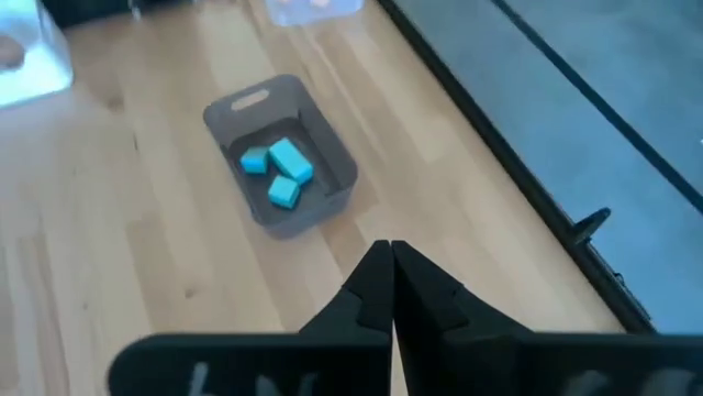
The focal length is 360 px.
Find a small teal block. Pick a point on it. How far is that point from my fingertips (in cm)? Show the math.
Where the fingertips would meet: pixel (385, 256), depth ≈ 10.9 cm
Small teal block: pixel (289, 158), depth ≈ 49.7 cm
Forward = object depth - fingertip depth = 49.7 - 10.9 = 38.8 cm
Right of the fingertips ≈ -9.7 cm
Down from the fingertips ≈ -7.0 cm
Straight-line distance = √(forward² + right² + down²) = √(38.8² + (-9.7)² + (-7.0)²) = 40.6 cm
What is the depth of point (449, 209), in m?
0.51
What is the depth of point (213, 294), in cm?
45.1
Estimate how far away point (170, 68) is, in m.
0.60
